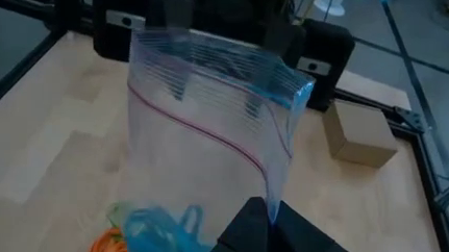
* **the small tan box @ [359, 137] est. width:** 5.2 inches
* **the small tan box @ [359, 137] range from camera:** 23.3 inches
